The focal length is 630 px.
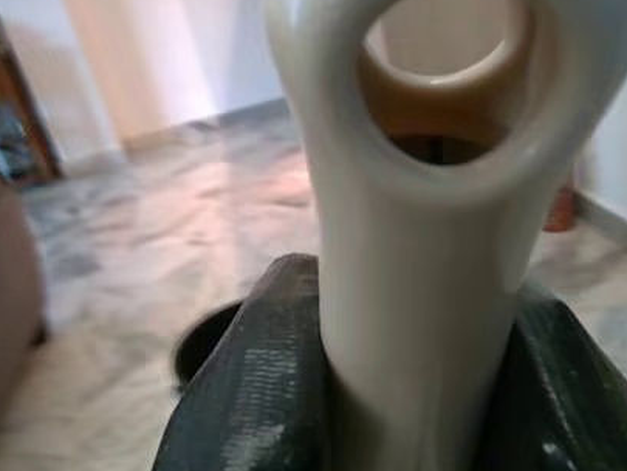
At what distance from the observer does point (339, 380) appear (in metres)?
0.068

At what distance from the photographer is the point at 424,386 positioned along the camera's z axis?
6.5 centimetres

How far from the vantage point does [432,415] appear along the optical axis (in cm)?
6.7

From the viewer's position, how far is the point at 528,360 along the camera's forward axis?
67mm

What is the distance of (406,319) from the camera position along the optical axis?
60mm

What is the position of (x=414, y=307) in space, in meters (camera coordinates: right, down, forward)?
(0.009, 0.007, 0.059)

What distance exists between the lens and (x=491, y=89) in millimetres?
65

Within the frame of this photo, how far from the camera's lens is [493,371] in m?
0.068

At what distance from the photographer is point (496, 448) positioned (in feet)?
0.240

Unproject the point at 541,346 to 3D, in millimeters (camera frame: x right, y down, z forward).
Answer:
(25, 12, 67)

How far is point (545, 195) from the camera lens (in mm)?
60

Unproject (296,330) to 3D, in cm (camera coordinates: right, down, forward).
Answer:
(-0.2, 1.0, 6.8)
